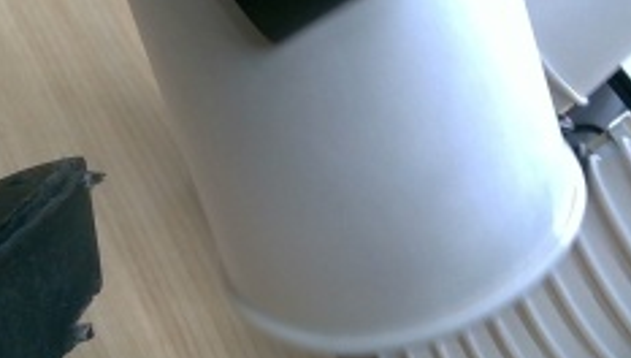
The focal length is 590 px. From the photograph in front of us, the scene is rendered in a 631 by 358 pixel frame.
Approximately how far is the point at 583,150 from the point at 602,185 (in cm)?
2.6

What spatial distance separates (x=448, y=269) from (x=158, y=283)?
0.453ft

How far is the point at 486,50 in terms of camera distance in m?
0.09

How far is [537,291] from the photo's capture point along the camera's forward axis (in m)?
0.22

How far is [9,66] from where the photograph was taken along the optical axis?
0.728ft

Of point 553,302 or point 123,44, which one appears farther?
point 123,44

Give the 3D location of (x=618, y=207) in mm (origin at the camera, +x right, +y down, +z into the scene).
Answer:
(107, 10, 204)

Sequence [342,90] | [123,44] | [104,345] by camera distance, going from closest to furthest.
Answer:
1. [342,90]
2. [104,345]
3. [123,44]

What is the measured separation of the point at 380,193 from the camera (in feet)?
0.31

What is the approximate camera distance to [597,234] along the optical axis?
20.7cm

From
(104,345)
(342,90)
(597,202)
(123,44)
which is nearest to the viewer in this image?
(342,90)

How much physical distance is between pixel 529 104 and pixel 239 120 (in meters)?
0.05

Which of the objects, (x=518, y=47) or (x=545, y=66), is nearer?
(x=518, y=47)

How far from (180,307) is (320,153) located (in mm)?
141

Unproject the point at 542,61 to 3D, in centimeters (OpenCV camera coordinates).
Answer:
(8.4, -4.3, 21.1)

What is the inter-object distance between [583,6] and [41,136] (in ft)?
0.65

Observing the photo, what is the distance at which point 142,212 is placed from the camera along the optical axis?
228mm

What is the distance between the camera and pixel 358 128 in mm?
90

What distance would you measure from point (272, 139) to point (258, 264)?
0.093 ft

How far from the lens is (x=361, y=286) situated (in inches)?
4.11

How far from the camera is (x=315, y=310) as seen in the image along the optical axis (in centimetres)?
10.9

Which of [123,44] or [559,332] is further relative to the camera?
[123,44]

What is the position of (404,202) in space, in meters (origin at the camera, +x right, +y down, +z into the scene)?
(0.015, 0.004, 0.097)
